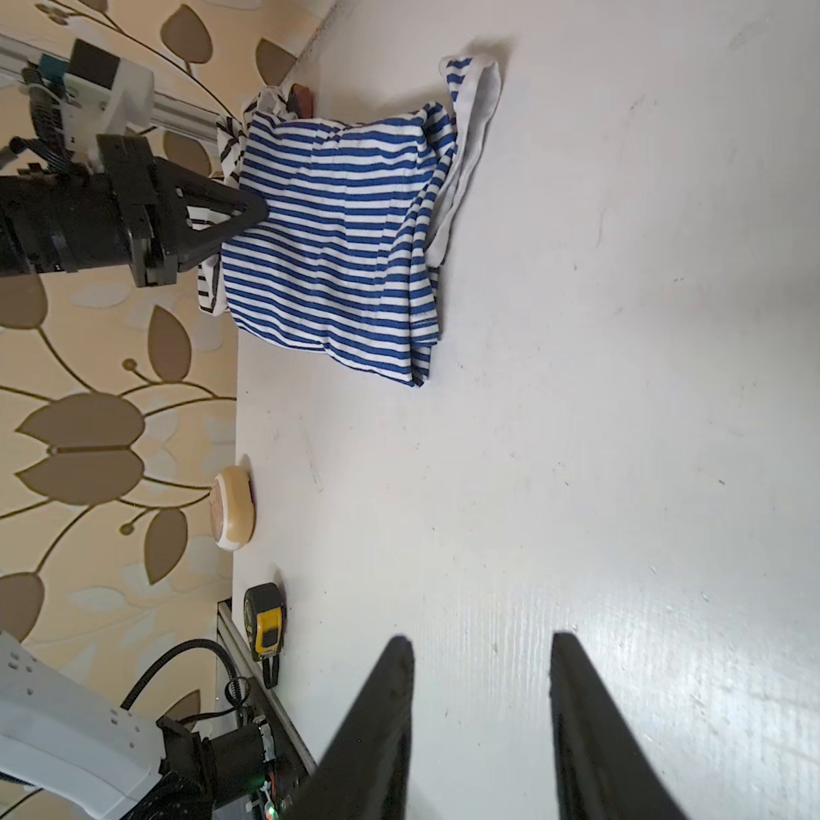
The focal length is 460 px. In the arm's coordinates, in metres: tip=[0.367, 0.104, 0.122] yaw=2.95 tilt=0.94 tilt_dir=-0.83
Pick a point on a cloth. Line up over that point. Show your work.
Cloth: pixel (324, 280)
Where the gripper would land: (701, 560)
Offset right in the picture ≈ -0.269 m
Offset up in the picture ≈ 0.151 m
Picture right, in the arm's axes = (cos(yaw), sin(yaw)) = (cos(2.95), sin(2.95)) = (-0.982, 0.190)
Picture up, in the arm's axes = (-sin(yaw), cos(yaw)) = (-0.190, -0.982)
Move = offset right × picture right + offset up × picture up = -0.269 × (-0.982, 0.190) + 0.151 × (-0.190, -0.982) = (0.235, -0.199) m
Target = tip + move = (0.367, 0.104) + (0.235, -0.199) = (0.602, -0.095) m
Length of the move = √(0.235² + (-0.199)²) = 0.308 m
Lined up before the move (within 0.02 m)? 0.308 ≥ 0.02, so no
